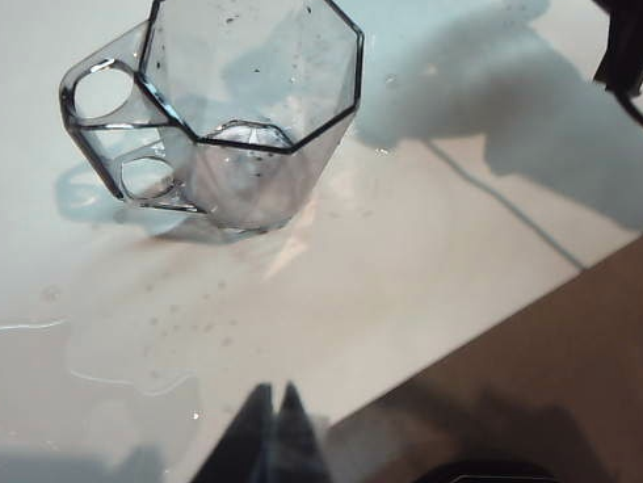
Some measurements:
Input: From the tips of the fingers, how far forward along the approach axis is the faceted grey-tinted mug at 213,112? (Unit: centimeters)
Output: 21.5 cm ahead.
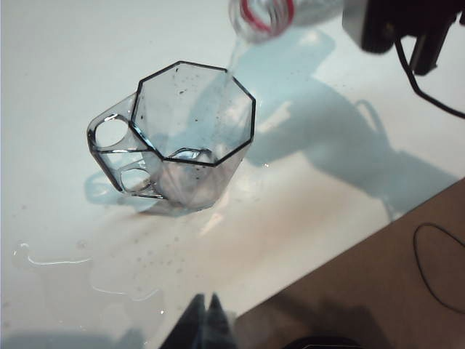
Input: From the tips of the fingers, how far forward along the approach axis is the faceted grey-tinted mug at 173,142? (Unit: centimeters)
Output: 21.4 cm ahead.
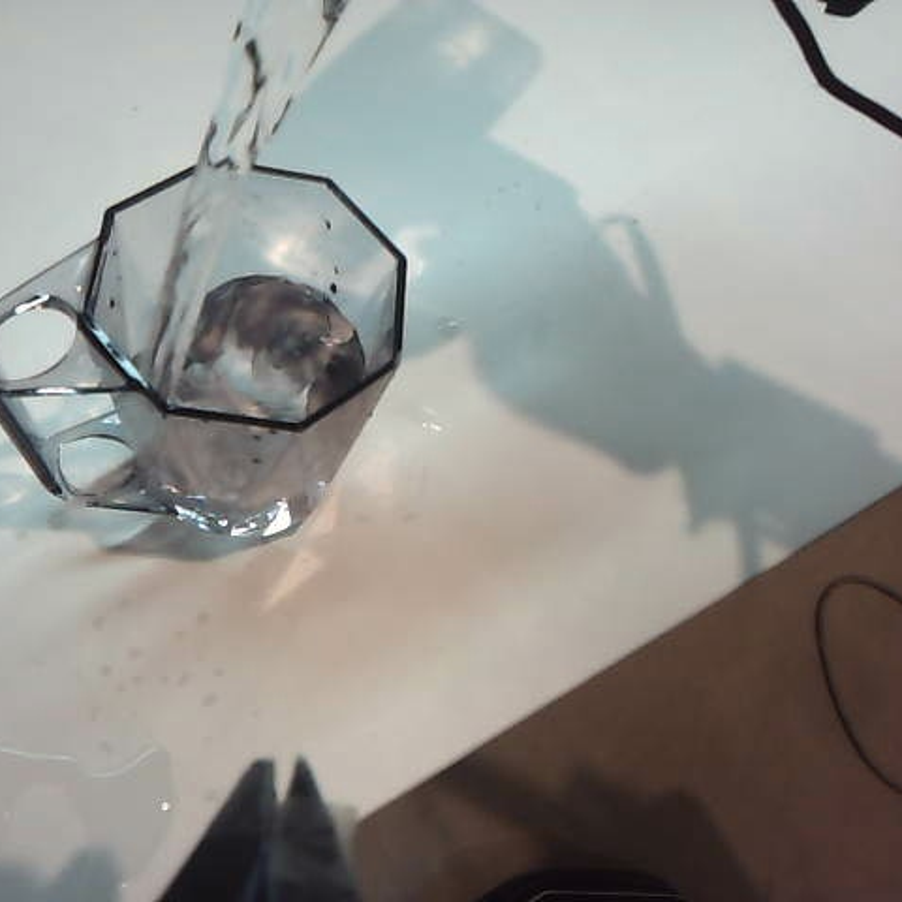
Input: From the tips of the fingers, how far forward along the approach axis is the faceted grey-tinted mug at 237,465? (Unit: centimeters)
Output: 12.9 cm ahead.
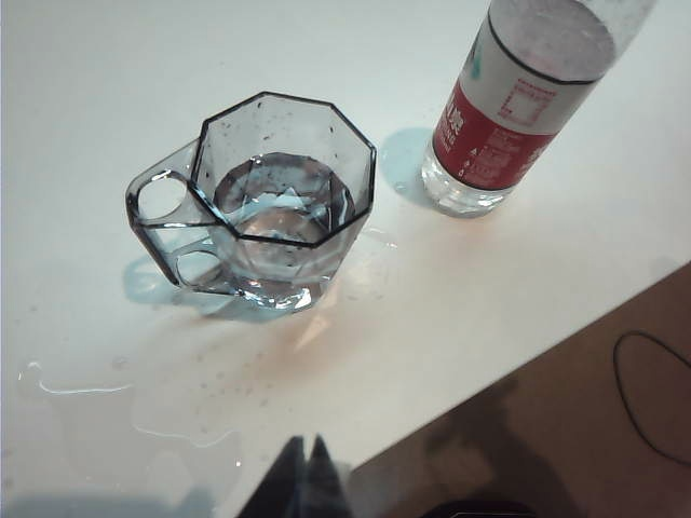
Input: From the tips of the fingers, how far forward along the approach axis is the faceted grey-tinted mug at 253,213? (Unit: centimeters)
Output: 20.5 cm ahead.
